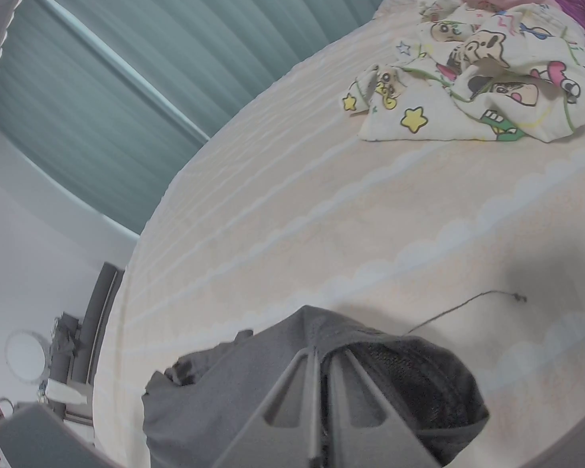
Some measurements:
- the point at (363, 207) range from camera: 0.151 metres
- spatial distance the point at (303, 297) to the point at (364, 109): 0.211 metres
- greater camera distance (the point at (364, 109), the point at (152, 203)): the point at (152, 203)
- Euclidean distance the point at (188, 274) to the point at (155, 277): 0.210 metres
